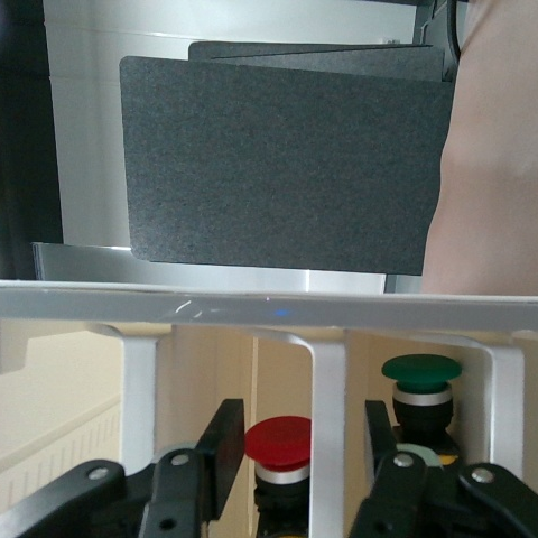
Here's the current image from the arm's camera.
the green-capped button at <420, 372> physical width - 1.9 cm.
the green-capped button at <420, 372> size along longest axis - 3.6 cm.
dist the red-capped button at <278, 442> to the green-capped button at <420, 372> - 7.2 cm.
